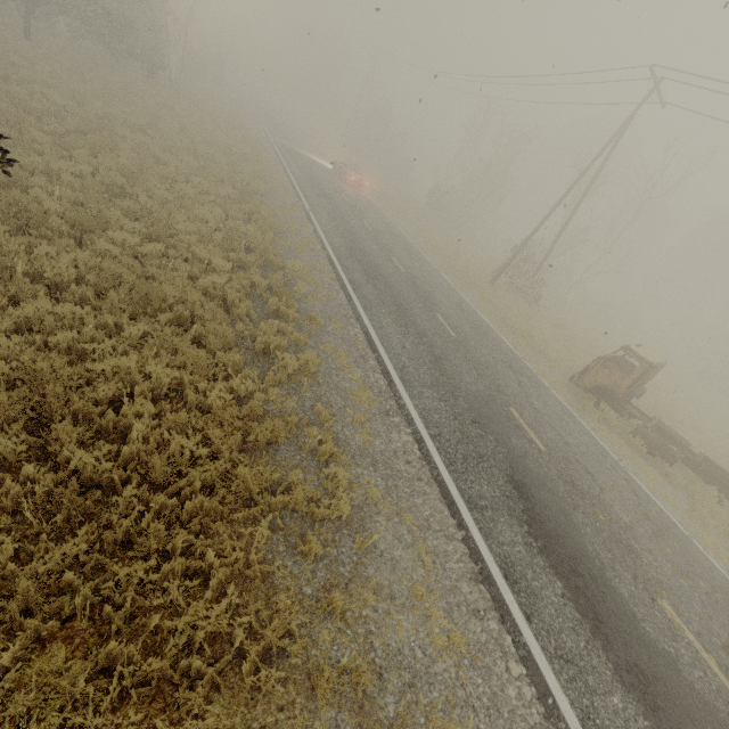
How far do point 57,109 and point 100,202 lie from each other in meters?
7.24

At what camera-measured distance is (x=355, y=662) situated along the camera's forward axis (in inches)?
159

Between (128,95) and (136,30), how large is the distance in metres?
7.50

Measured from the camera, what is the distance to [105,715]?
124 inches

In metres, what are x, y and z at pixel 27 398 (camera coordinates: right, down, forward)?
(-4.33, 0.43, 4.69)

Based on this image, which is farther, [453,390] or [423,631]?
[453,390]

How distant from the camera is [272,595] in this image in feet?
14.6

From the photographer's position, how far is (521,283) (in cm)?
2284

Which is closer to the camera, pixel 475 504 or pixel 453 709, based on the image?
pixel 453 709

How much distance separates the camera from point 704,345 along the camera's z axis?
3039 cm

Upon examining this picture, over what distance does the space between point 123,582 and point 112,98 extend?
75.8ft

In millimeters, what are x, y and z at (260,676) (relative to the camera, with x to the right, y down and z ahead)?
(-1026, 3067, 3588)

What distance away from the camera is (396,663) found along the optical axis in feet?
14.4

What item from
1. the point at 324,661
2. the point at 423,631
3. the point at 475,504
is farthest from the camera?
the point at 475,504

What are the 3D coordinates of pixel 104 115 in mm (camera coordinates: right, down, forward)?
(-10873, -10397, 15227)

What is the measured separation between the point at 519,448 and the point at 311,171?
81.6 feet

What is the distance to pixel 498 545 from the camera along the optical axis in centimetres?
631

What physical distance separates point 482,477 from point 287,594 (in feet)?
15.2

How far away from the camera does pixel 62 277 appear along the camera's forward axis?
6883mm

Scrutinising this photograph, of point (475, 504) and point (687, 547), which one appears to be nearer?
point (475, 504)

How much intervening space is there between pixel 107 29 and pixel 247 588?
102 ft

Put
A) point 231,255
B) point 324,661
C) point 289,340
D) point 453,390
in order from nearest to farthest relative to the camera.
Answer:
1. point 324,661
2. point 289,340
3. point 453,390
4. point 231,255

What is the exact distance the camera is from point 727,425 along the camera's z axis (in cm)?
2017
